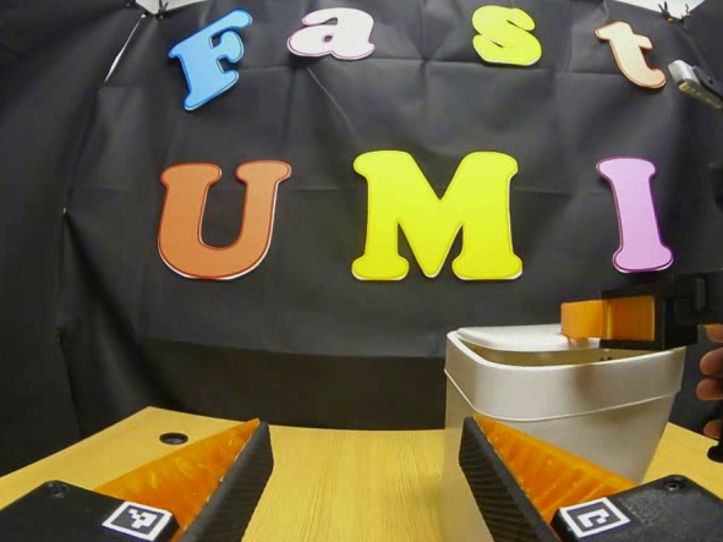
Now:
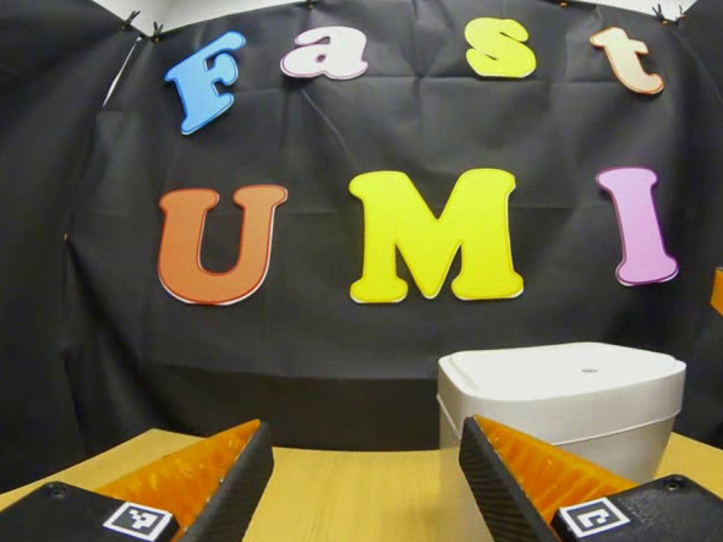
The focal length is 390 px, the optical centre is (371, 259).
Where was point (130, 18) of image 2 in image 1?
out of view
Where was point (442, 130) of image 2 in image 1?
[446, 112]
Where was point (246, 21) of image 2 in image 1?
[252, 0]
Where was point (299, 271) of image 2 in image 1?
[301, 246]
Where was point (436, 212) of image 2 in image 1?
[438, 192]
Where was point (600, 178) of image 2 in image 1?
[600, 166]
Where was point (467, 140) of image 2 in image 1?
[471, 123]
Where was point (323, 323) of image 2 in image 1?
[324, 300]
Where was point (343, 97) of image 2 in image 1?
[349, 77]
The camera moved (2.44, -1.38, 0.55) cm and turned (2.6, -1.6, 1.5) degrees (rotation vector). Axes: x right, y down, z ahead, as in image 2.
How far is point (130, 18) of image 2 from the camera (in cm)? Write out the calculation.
Same point in image 1: out of view, so can't triangulate
Estimated depth ~ 78.3 cm
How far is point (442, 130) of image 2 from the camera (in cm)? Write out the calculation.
Same point in image 1: (446, 112)
Lens distortion: too large to triangulate
Estimated depth ~ 78.4 cm
